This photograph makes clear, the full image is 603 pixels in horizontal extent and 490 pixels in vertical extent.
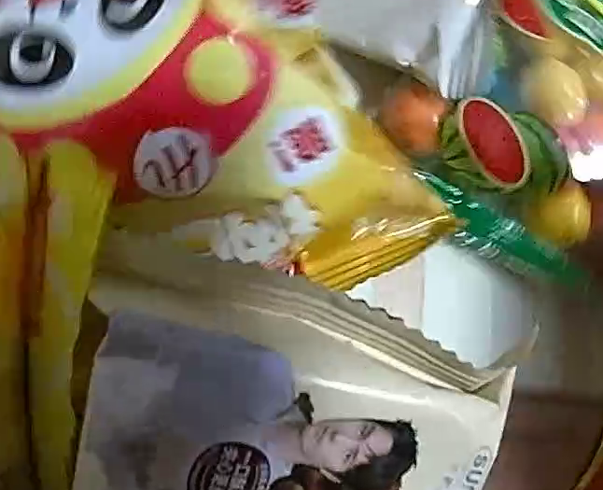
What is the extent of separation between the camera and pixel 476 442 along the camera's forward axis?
3.14 inches

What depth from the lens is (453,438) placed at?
79 mm

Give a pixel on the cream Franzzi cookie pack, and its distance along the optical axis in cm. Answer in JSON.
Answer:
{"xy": [264, 487], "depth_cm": 7.4}

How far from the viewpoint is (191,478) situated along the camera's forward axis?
2.86 inches

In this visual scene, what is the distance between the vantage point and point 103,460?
0.07 metres

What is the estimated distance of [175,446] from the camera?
72 millimetres

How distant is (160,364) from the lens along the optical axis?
0.236ft

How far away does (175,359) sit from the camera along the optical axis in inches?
2.85

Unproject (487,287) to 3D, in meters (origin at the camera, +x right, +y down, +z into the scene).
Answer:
(0.066, 0.013, 0.196)

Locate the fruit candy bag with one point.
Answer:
(525, 133)

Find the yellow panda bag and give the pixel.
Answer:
(161, 114)

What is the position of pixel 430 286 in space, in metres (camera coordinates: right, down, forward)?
(0.043, 0.013, 0.188)

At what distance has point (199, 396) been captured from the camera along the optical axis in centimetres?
7.3
